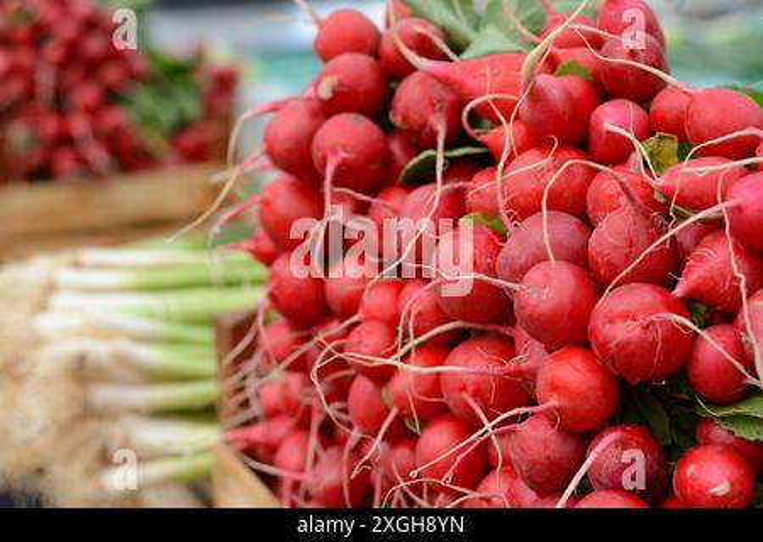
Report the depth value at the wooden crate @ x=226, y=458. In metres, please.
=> 0.616
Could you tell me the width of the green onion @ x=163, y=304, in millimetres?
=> 17
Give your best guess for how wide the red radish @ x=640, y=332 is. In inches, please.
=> 1.3
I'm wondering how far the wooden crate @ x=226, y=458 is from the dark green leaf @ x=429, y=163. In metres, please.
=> 0.179
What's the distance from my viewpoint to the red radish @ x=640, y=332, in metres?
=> 0.427
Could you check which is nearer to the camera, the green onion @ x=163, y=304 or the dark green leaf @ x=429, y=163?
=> dark green leaf
